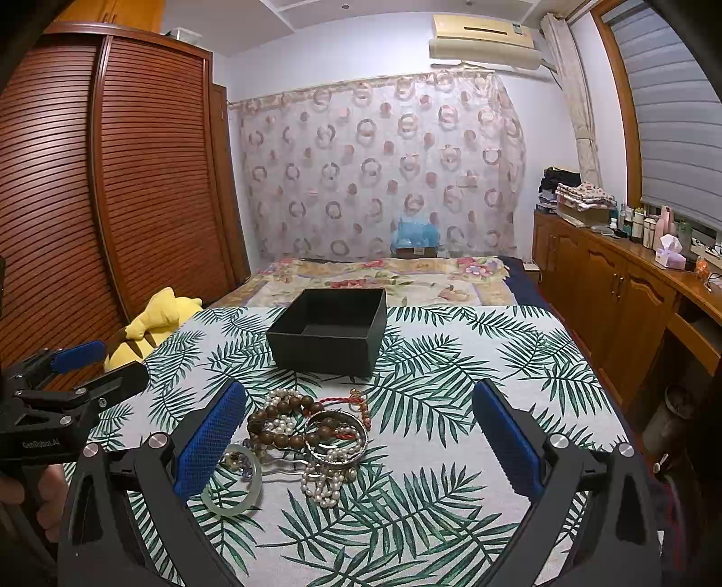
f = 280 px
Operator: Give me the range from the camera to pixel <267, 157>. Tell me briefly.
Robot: I'd estimate 201.3 cm.
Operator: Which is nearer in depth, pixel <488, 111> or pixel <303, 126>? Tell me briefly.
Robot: Looks like pixel <488, 111>.
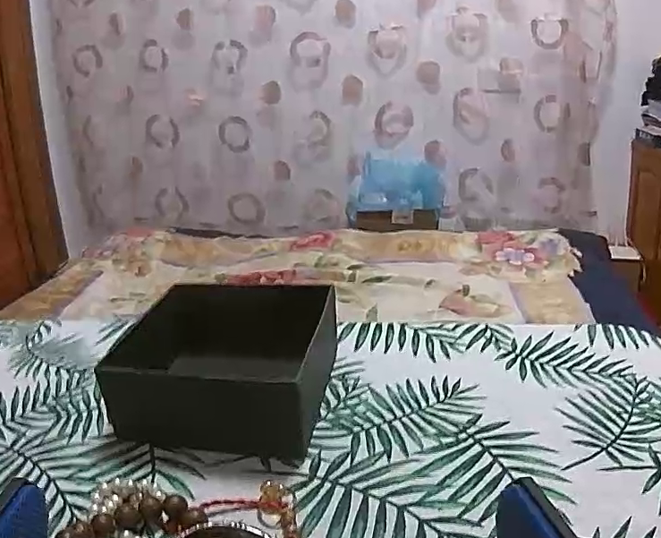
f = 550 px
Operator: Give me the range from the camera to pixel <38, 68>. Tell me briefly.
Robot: I'd estimate 213.6 cm.
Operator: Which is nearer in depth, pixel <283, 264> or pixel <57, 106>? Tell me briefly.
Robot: Looks like pixel <283, 264>.
